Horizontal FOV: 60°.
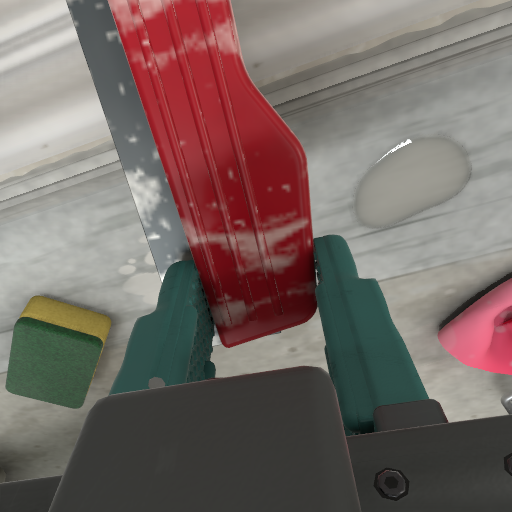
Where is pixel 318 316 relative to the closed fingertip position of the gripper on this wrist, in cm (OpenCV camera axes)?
(4.9, 4.0, 20.3)

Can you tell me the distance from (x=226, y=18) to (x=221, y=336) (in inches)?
3.91

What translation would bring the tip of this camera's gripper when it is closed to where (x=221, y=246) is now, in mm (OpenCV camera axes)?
(-13, -12, -14)

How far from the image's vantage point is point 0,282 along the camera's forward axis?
345 mm

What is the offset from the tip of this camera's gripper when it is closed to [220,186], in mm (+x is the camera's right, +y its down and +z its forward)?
(-13, -30, -21)

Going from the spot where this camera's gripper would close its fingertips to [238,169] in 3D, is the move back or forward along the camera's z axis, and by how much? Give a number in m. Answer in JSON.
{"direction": "back", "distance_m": 0.023}

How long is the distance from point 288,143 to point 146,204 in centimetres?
5.3

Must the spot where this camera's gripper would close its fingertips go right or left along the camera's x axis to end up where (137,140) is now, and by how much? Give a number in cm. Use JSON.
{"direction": "left", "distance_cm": 4.0}

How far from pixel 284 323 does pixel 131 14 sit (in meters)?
0.104

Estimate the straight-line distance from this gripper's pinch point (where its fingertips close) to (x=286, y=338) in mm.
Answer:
229

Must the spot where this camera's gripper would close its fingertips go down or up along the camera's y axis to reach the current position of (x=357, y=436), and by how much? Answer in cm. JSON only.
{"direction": "down", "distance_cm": 1.9}

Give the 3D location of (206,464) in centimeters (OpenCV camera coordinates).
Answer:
(-0.5, 2.1, 4.5)

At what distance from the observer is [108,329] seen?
0.359 meters

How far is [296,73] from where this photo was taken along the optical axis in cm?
20.8

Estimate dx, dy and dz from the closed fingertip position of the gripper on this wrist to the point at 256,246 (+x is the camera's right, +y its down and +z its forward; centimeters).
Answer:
(-0.2, -1.2, -1.4)

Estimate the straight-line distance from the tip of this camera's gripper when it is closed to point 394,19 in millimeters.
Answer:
131

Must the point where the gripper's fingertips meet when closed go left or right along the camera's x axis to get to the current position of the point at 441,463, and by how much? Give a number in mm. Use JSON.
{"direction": "right", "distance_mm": 24}

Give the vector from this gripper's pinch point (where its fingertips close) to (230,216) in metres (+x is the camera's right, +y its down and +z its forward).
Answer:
(-0.010, -0.021, -0.017)

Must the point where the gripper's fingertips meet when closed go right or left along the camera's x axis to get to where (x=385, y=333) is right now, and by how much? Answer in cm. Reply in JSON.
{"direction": "right", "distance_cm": 2.8}

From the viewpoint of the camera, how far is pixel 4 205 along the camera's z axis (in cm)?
27.0
